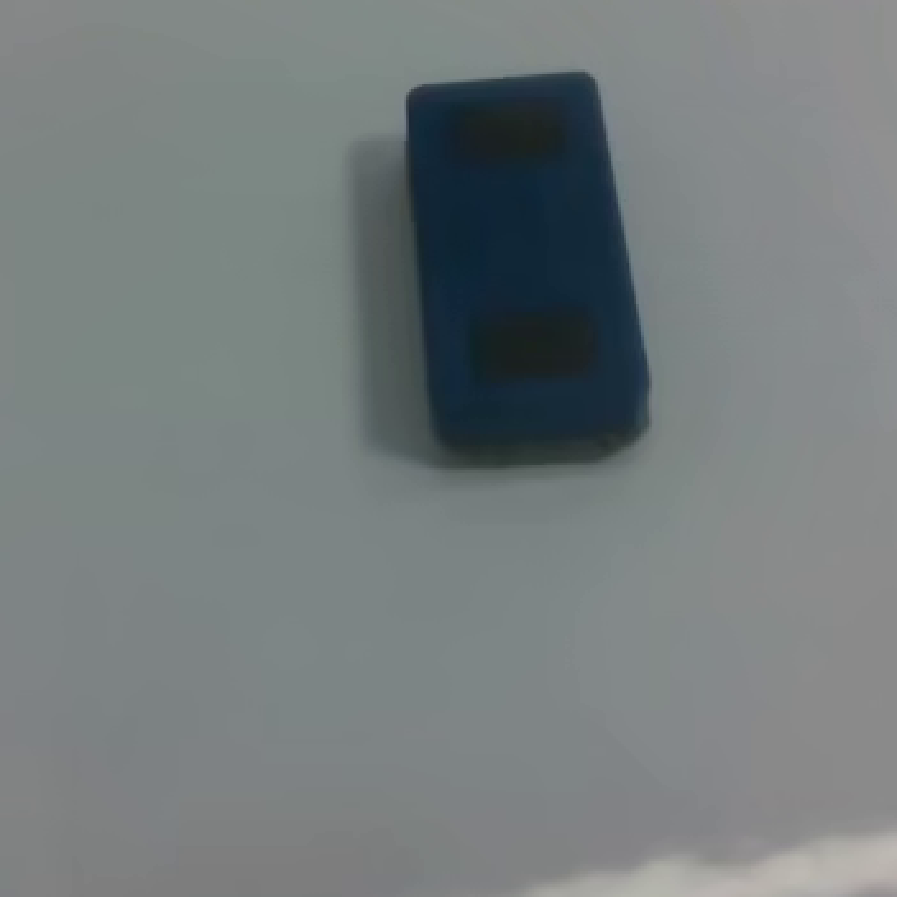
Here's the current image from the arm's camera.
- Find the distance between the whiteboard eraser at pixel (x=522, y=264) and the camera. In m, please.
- Approximately 0.403 m
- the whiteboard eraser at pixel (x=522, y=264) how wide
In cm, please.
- Approximately 5.5 cm
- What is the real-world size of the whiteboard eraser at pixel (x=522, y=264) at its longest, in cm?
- Approximately 10.9 cm
